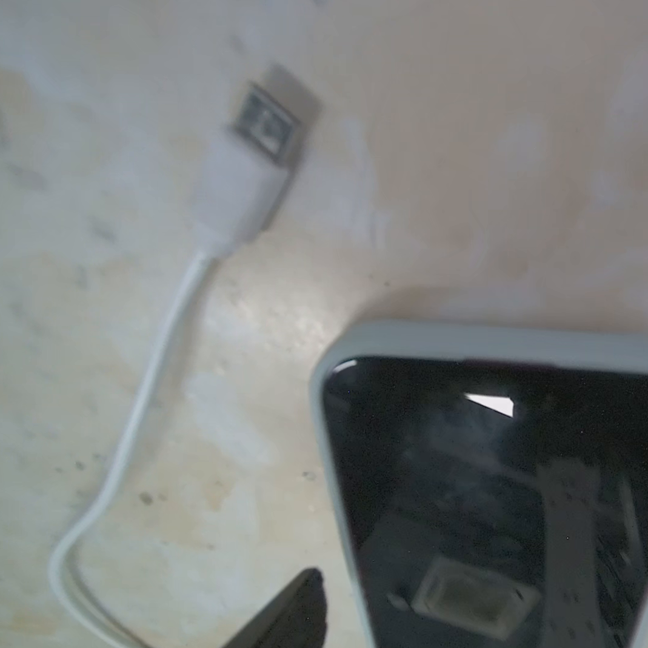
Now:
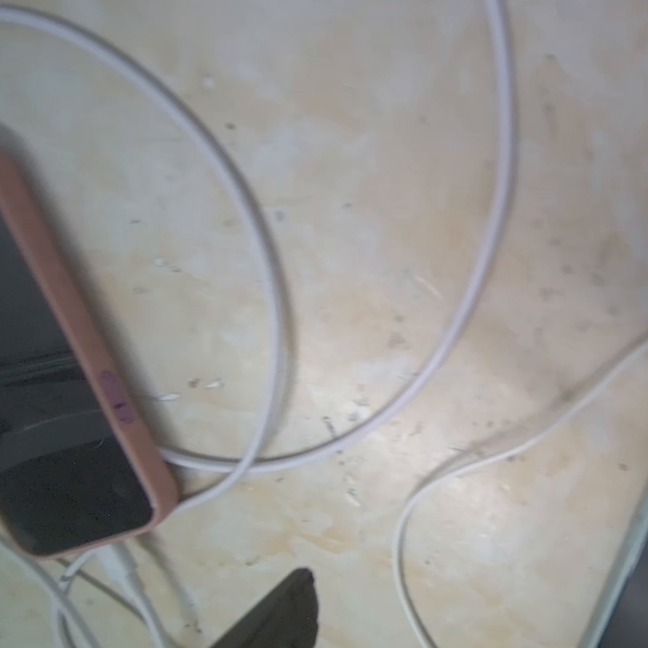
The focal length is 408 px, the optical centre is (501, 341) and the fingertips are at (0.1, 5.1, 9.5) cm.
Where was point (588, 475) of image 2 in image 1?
[267, 496]
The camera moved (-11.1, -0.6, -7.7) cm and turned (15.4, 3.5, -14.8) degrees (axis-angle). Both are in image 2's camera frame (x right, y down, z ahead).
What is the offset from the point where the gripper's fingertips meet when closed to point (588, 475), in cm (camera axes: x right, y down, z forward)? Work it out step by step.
In image 1: (267, 496)
Lens distortion: small
Corrected for the turn = (267, 496) rotated by (-15.4, -3.5, 14.8) degrees = (144, 563)
Shift in x = 144 − 588 = -444 px
Pixels from centre = 144 − 501 = -357 px
Depth = (focal length × move right − pixels from centre × move ahead) / shift = (408 × (-11.1) − (-357) × (-7.7)) / (-444) = (-4528.8 − 2748.9) / (-444) = -7277.7 / (-444) = 16.4 cm
Right of the camera ≈ 3.5 cm
Down from the camera ≈ 5.0 cm
Offset = (right, down, depth) − fingertips = (3.5, 5.0, 16.4) − (0.1, 5.1, 9.5) = (3.4, -0.1, 6.9) cm
Would the fingertips close on that exact spot? no
